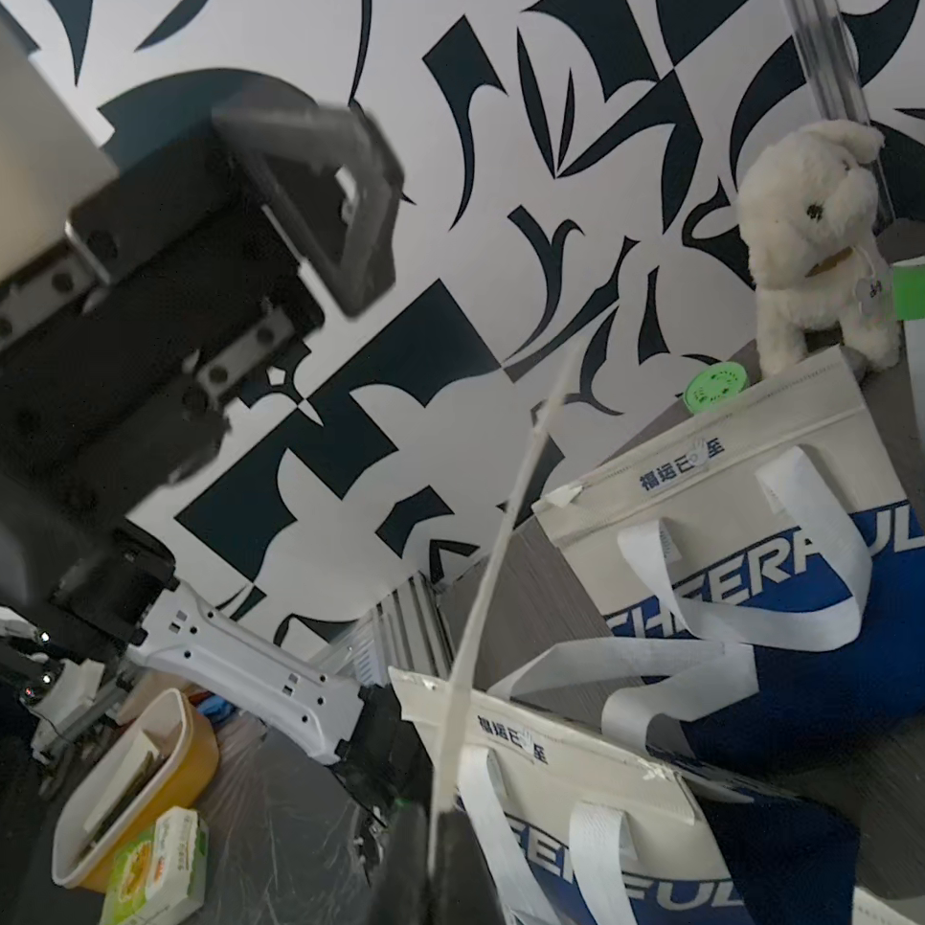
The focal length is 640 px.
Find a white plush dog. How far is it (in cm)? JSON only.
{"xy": [815, 240], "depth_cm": 57.2}
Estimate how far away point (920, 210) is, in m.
0.733
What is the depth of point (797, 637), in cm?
39.4
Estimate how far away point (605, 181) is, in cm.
73.2
